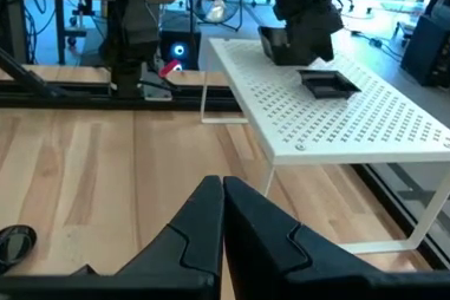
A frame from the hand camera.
[request] How far off are the gripper fingertips from the white perforated platform @ x=373, y=128?
[reply] Approx. 36.4 cm
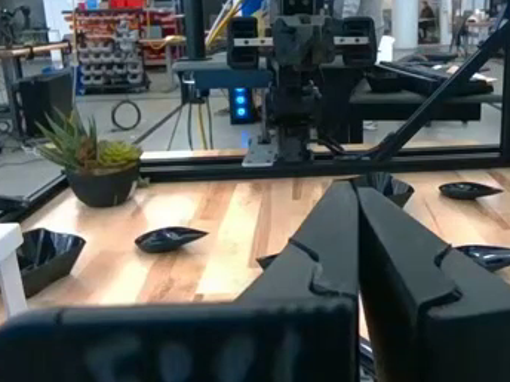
[request] How far off are the gripper fingertips from the small black plate @ x=159, y=243?
[reply] Approx. 40.2 cm
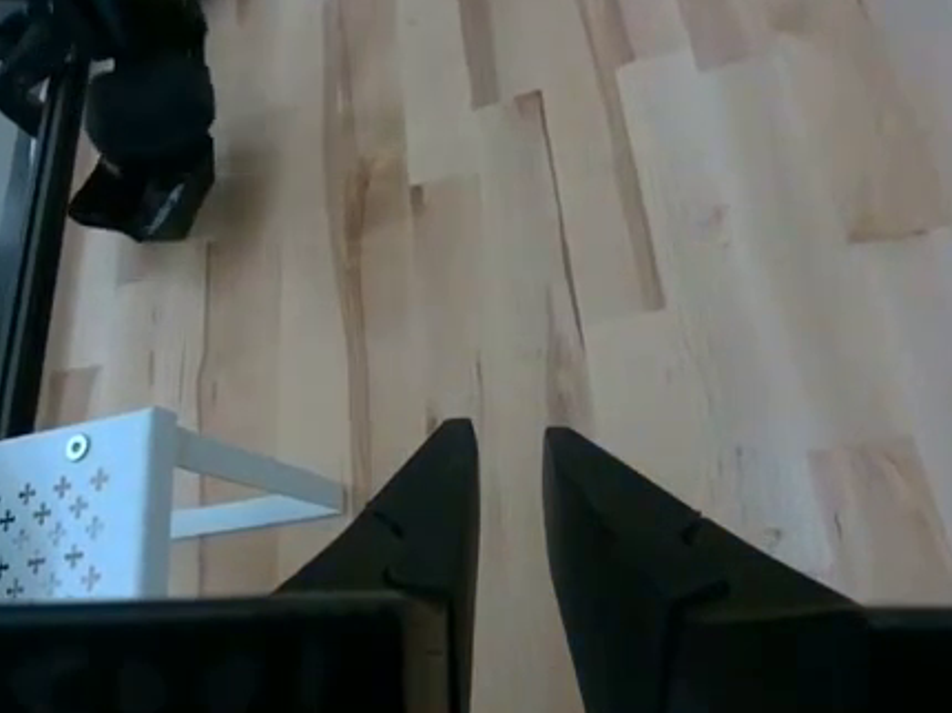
[request] How far off are the gripper fingertips from the white perforated platform @ x=52, y=499?
[reply] Approx. 20.3 cm
